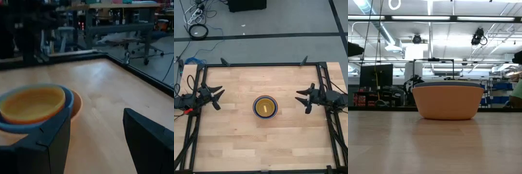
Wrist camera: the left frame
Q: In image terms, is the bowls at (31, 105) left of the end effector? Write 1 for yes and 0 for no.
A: 1
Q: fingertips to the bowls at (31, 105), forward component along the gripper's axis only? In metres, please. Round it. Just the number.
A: 0.20
